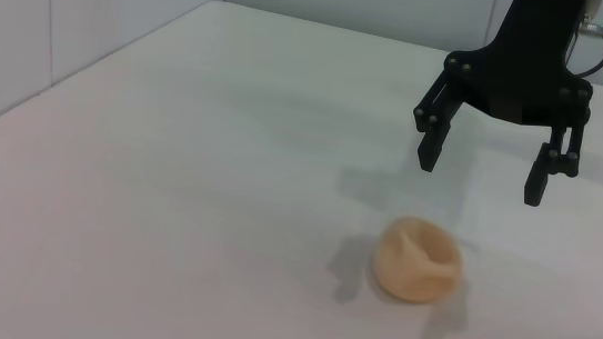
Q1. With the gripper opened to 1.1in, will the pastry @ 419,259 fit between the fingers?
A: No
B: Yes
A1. A: No

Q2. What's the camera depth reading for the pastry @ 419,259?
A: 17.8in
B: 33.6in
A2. A: 17.8in

